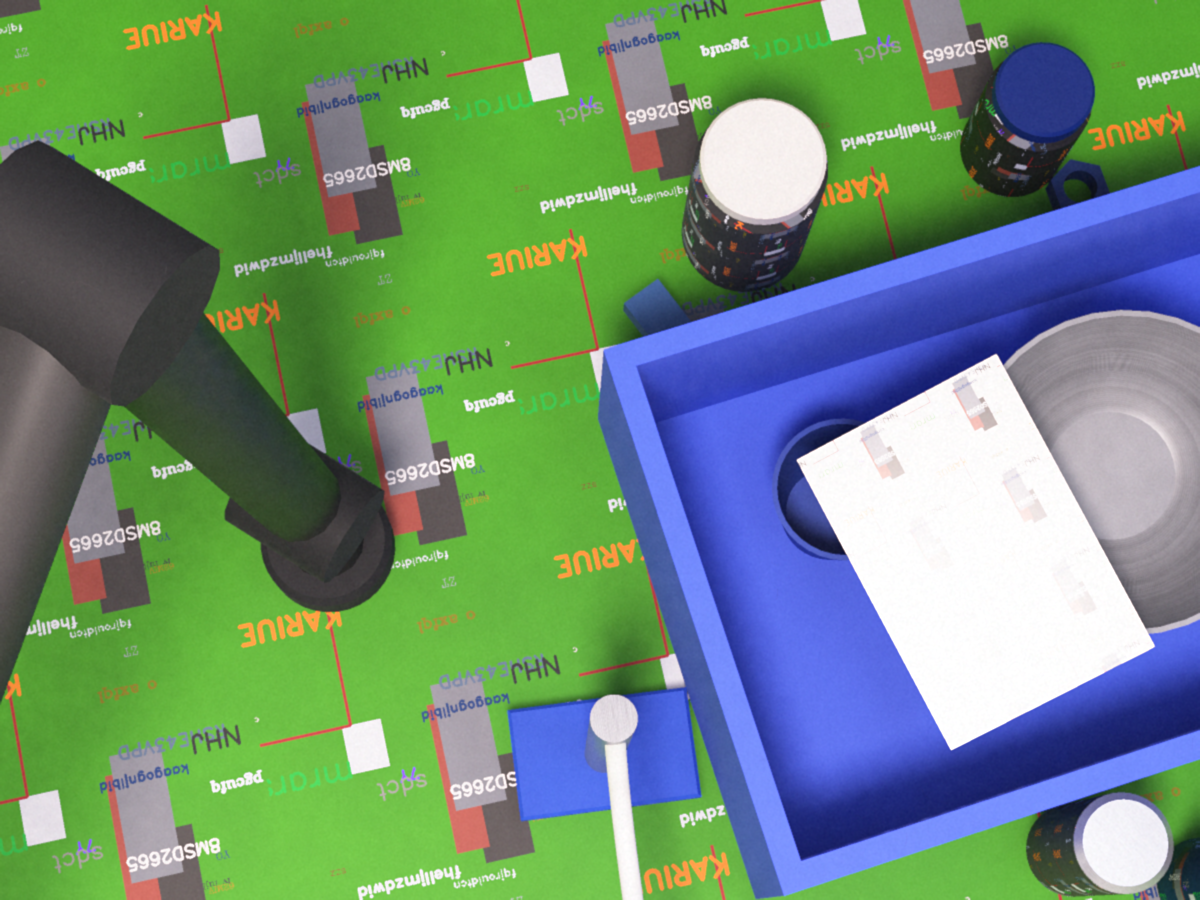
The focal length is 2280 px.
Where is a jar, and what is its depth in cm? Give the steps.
Location: (753, 194)
Opposite edges: (690, 179), (816, 211)
Size in the image = sqrt((816 - 690)^2 + (211 - 179)^2) = 130 px
Physical size ≈ 7.3 cm
Depth = focal length * physical size / size in the image = 2280 * 7.3 / 130 = 128.0 cm
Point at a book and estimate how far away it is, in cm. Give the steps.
Location: (975, 552)
Opposite edges: (897, 407), (1052, 697)
Size in the image = sqrt((1052 - 897)^2 + (697 - 407)^2) = 329 px
Physical size ≈ 17.6 cm
Depth = focal length * physical size / size in the image = 2280 * 17.6 / 329 = 122.0 cm
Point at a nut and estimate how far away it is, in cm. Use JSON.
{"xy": [1077, 173], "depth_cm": 140.8}
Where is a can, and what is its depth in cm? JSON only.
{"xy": [1100, 846], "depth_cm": 120.3}
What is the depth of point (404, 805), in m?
1.334
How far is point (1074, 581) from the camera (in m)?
1.219
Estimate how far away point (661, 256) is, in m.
1.404
